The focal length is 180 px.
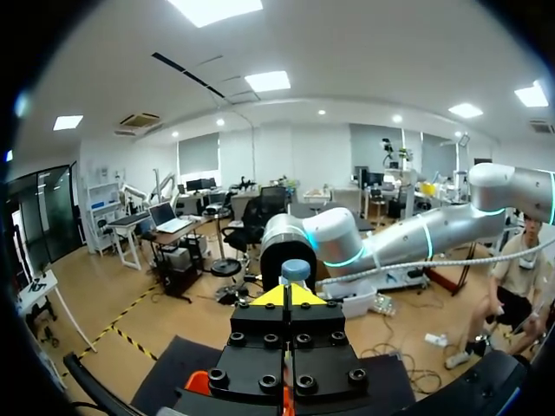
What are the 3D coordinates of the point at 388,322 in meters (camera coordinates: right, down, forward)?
(0.885, 0.926, 1.227)

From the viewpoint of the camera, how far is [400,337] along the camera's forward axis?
1.032m

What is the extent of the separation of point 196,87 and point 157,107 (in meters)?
0.940

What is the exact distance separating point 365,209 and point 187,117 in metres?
4.689

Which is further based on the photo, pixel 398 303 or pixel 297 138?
pixel 297 138

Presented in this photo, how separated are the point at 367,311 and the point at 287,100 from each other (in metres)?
3.403

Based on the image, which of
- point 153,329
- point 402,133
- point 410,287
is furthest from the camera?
point 402,133

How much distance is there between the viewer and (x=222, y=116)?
3.412m

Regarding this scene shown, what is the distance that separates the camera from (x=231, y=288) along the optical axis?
1.839 meters

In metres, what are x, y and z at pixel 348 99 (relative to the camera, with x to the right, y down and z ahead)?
(1.129, -2.144, 2.730)

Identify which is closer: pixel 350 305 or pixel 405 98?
pixel 350 305

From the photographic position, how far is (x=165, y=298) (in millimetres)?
1574

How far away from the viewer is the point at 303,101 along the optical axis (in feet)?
9.516

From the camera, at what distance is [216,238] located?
10.799 feet

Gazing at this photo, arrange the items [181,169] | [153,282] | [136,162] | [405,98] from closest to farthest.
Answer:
[153,282] < [405,98] < [136,162] < [181,169]

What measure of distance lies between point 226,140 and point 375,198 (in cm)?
431.8

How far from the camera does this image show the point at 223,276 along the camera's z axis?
5.163 ft

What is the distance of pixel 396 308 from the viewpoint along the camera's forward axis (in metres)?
1.362

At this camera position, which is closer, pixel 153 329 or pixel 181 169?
pixel 153 329

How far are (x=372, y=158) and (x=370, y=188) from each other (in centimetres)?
113.5

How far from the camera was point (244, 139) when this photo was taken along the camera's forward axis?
4798mm

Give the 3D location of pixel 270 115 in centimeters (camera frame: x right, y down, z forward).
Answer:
(-35.0, -230.9, 375.8)

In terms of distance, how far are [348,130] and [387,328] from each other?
466.6 centimetres
